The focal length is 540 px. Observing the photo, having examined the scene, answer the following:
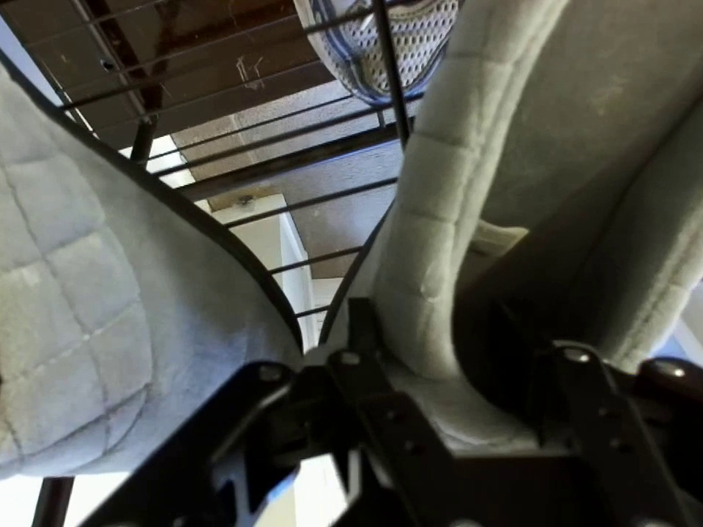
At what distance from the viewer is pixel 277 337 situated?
20.5cm

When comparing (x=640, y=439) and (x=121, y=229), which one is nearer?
(x=640, y=439)

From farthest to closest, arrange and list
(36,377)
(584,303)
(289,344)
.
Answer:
(289,344) → (584,303) → (36,377)

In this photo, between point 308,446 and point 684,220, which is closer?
point 308,446

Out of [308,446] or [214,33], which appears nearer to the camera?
[308,446]

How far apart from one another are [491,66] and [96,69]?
44.6 cm

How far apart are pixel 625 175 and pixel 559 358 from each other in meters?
0.07

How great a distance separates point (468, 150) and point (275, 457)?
82 mm

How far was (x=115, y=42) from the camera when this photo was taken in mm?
455

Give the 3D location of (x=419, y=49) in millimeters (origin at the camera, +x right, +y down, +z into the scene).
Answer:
(35, -111, 279)

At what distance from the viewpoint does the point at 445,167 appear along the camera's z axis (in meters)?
0.13

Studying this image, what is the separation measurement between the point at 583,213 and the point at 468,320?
0.05 meters

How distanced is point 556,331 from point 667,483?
0.332 ft

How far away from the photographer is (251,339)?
187mm

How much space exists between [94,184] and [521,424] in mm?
128

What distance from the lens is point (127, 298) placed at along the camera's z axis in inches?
5.24

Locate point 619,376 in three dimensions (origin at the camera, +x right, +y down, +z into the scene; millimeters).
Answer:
(63, 27, 127)

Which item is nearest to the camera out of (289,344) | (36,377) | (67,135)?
(36,377)

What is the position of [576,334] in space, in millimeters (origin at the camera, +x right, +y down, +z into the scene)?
(71, 23, 172)

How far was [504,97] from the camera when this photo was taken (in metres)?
0.12

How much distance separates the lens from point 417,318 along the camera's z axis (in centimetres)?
14.2

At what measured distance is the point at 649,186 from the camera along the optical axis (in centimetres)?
15.4

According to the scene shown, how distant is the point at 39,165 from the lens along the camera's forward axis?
0.385 feet
